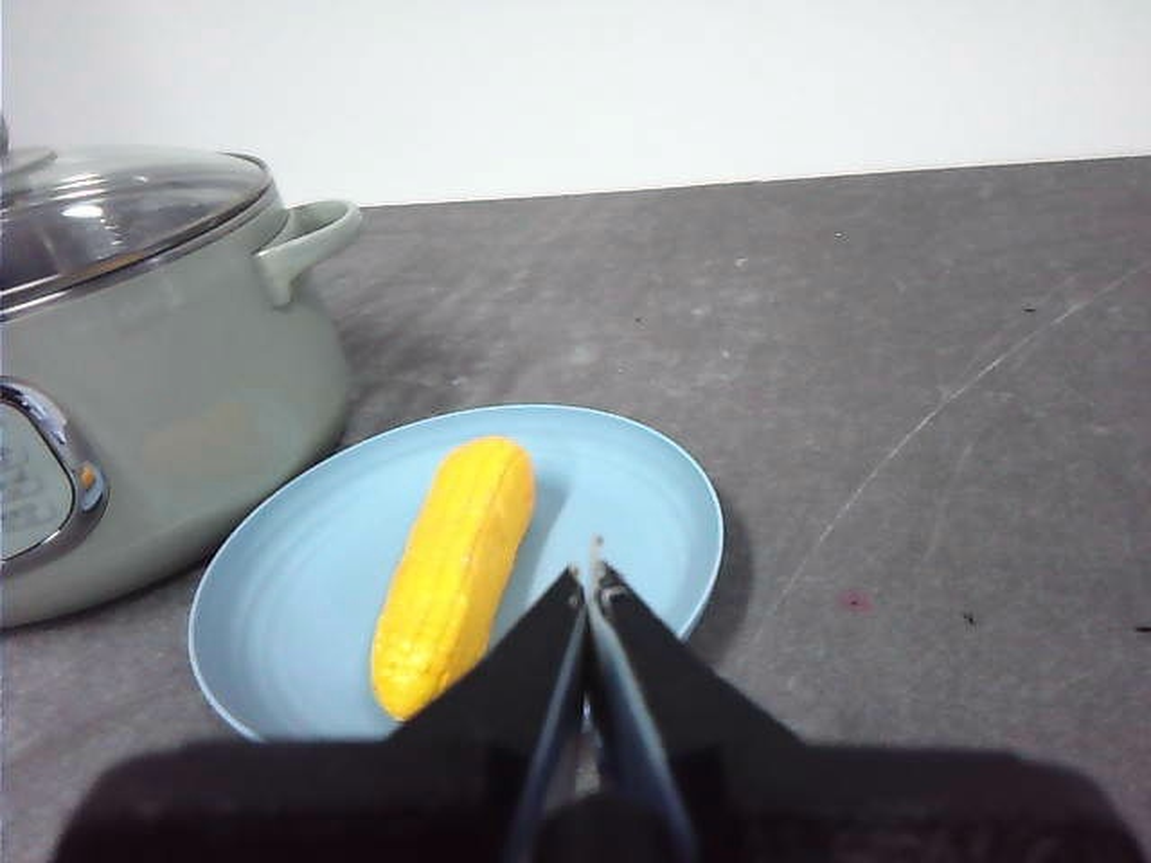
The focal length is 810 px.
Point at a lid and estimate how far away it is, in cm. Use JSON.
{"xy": [114, 196], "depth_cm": 44.4}
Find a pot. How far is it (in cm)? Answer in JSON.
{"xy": [173, 385], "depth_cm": 31.5}
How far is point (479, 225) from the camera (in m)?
0.755
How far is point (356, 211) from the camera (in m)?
0.374
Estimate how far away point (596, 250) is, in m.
0.657
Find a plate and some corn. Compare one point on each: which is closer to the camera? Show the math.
Plate: pixel (290, 597), depth ≈ 32.9 cm
Corn: pixel (434, 628), depth ≈ 26.4 cm
Compare the depths: 26.4 < 32.9
Closer to the camera: corn
